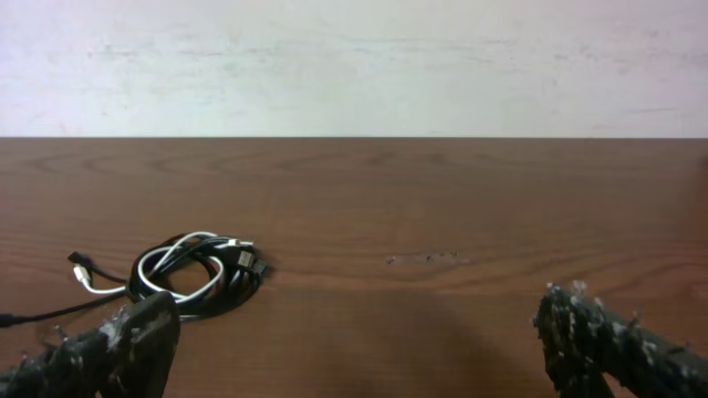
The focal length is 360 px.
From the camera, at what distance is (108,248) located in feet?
1.223

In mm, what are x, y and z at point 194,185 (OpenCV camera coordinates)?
(-209, -16, 478)

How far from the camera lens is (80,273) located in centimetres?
33.0

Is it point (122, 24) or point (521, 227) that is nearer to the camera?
point (521, 227)

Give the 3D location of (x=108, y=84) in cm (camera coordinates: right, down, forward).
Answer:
(-39.0, -18.2, 57.4)

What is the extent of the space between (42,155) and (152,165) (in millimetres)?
204

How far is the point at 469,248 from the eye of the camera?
1.190 ft

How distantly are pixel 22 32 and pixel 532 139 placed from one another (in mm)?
813

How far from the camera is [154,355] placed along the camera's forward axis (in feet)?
0.271

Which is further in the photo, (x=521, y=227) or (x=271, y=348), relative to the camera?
(x=521, y=227)

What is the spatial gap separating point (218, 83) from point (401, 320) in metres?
0.458

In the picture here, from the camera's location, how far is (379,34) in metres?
0.508

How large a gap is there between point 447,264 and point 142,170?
1.448 feet

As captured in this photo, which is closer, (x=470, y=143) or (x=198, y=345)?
(x=198, y=345)

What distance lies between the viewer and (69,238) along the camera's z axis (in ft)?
1.269

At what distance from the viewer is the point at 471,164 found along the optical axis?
513 mm

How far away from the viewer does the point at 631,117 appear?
1.833ft
